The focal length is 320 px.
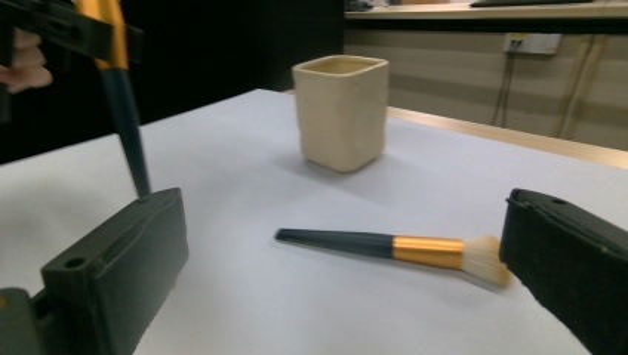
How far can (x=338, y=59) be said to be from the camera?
373 mm

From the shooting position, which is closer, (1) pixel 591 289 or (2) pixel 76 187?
(1) pixel 591 289

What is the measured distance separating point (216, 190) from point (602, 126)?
1455 millimetres

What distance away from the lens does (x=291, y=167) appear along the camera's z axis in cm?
37.5

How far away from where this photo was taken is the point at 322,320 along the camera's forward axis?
0.201 meters

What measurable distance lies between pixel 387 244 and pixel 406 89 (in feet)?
4.878

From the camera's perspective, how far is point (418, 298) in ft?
0.687

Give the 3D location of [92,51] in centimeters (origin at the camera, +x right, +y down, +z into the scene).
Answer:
(-13.8, -7.9, 19.9)

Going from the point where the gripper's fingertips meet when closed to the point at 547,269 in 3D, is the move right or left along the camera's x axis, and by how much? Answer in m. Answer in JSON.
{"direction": "right", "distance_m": 0.044}

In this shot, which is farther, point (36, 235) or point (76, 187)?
point (76, 187)

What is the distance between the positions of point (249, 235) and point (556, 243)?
235mm

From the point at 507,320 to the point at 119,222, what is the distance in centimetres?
21.4

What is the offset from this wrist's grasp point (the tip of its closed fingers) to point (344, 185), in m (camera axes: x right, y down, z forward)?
(0.023, 0.003, 0.223)

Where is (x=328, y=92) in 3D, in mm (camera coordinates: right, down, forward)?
(14, -81, 308)

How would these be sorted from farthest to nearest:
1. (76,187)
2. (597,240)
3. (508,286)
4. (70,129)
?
(70,129) > (76,187) > (508,286) > (597,240)

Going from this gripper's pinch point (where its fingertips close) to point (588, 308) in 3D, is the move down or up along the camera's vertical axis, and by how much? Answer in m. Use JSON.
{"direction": "down", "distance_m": 0.020}

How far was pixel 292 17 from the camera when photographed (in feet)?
3.577

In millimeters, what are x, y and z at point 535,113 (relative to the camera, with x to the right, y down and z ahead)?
(897, -258, 1289)

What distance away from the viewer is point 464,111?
4.765 ft

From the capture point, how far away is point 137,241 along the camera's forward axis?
0.212 ft

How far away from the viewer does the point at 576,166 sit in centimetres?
33.4

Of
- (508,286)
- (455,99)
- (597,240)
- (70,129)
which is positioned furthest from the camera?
(455,99)

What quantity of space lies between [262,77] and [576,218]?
1.083 m

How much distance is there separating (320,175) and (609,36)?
130.7 centimetres

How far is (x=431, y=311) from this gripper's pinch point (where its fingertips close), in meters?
0.134

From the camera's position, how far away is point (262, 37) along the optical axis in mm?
1024

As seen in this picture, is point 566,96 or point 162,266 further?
point 566,96
